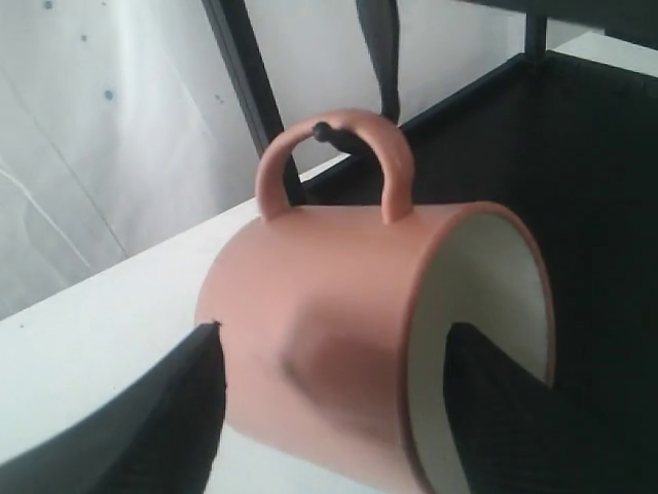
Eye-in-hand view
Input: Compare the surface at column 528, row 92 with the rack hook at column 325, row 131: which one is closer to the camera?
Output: The rack hook at column 325, row 131.
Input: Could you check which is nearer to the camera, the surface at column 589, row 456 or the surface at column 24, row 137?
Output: The surface at column 589, row 456.
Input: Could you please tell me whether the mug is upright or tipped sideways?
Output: Tipped sideways
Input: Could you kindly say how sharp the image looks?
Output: Slightly soft and grainy
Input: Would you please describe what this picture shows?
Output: A pink mug with a pale interior hangs by its handle from a black hook on a dark rack, with two dark gripper fingers in front and a pale surface behind.
